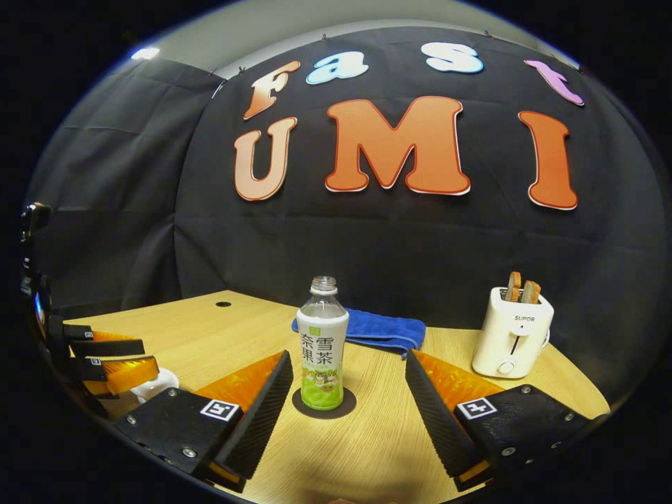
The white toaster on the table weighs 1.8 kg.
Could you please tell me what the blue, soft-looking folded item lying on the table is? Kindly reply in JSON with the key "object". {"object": "towel"}
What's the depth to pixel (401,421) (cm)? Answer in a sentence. Pixel (401,421) sits about 19.6 centimeters away.
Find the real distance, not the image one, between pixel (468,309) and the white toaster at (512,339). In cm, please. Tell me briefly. Around 20.9 centimeters.
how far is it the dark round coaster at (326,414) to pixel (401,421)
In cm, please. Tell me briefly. About 9.8 centimeters apart.
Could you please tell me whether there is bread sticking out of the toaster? Yes, there is bread sticking out of the top of the toaster.
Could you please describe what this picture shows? A fisheye view shows a gripper's black and orange fingers facing a wooden table with a bottle, a blue cloth and a white toaster, in front of a black curtain with colorful letters reading "Fast UMI".
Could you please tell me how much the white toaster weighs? The white toaster weighs 1.8 kg.
